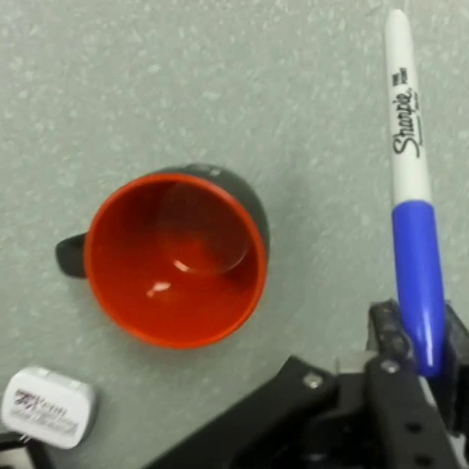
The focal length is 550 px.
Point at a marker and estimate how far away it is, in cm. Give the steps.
Location: (414, 216)
Opposite edges: (393, 195), (431, 191)
Size in pixels = sqrt((431 - 393)**2 + (195 - 191)**2) = 38 px
Real size ~ 1.2 cm
Distance from the camera = focal length * real size / size in pixels = 550 * 1.2 / 38 = 17.4 cm
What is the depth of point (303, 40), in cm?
31.5
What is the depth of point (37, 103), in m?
0.33
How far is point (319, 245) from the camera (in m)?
0.35
